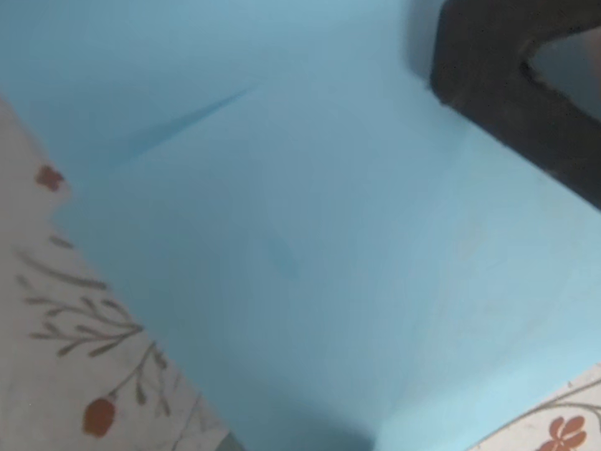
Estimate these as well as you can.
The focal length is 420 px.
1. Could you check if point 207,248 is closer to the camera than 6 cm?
No.
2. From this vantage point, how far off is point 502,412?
9.9 cm.
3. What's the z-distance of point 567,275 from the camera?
9.2 cm.
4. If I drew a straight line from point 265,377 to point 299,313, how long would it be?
1.5 cm.
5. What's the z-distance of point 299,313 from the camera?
8.8 cm.
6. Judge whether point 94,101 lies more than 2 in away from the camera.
Yes.
